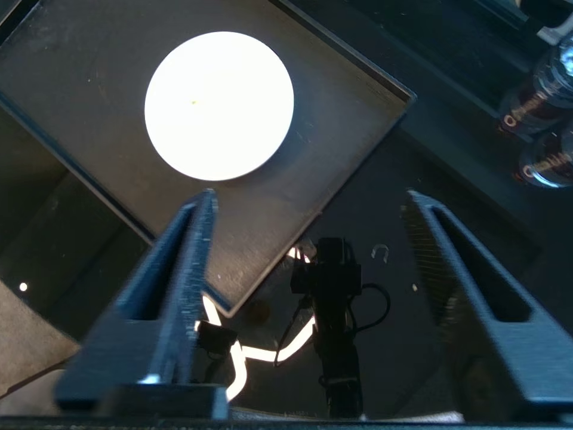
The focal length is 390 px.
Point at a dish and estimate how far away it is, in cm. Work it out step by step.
Pixel: (219, 106)
Endpoints: (144, 106), (293, 106)
Apparent span = 293 - 144 = 149 px
Real span: about 12.3 cm
Depth = focal length * real span / apparent span = 390 * 12.3 / 149 = 32.2 cm
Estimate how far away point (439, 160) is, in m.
0.344
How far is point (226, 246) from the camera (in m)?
0.350
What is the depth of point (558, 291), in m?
0.319
